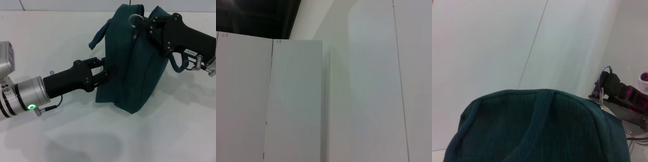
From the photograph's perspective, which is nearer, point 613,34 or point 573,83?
point 573,83

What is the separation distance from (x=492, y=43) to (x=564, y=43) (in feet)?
1.418

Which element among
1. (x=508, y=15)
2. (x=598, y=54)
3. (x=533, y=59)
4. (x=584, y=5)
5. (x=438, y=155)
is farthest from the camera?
(x=598, y=54)

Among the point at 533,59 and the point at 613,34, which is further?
the point at 613,34

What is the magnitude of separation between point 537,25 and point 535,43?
2.36 inches

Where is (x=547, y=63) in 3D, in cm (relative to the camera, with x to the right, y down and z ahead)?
(4.0, -7.4, 81.5)

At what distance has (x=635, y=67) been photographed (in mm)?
1430

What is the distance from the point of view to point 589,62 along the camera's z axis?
127.4cm

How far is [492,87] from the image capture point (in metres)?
0.578

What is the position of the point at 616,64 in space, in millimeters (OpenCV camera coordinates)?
(557, -126, 1469)

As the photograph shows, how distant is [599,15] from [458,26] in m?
0.921

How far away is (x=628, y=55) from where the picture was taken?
4.760ft

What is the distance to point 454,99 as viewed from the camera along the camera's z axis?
477mm

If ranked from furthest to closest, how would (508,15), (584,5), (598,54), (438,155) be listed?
(598,54) > (584,5) > (508,15) > (438,155)

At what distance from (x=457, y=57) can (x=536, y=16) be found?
30.3 cm

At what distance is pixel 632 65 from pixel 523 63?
40.93 inches

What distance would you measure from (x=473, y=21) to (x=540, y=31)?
28.2cm

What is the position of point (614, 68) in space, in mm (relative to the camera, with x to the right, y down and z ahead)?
(543, -97, 1470)

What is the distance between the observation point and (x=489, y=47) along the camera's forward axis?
0.516m

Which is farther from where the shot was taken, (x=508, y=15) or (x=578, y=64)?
(x=578, y=64)

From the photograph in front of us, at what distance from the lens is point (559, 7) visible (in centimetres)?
74.1

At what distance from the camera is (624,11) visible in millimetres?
1493

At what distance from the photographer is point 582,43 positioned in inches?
41.97
